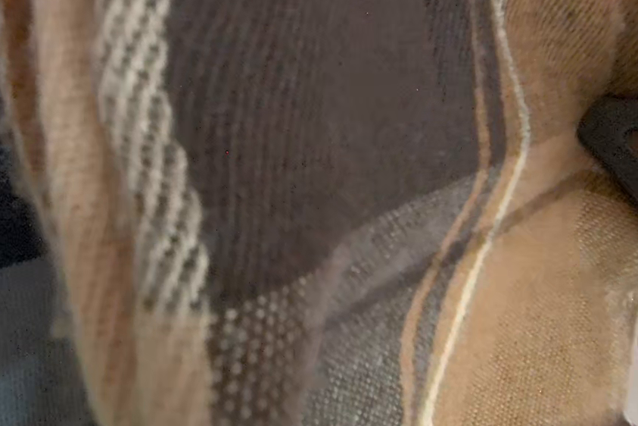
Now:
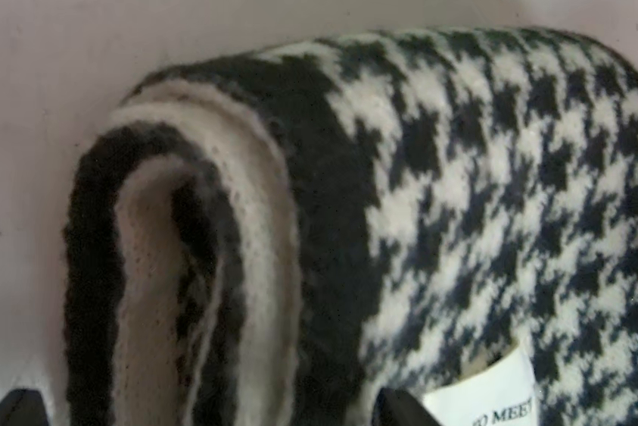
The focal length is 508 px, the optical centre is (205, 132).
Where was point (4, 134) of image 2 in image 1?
out of view
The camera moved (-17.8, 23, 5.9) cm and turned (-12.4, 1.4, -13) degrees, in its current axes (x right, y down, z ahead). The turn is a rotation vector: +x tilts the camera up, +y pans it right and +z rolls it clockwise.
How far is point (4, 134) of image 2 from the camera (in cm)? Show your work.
In image 1: out of view, so can't triangulate
Depth ≈ 11.1 cm
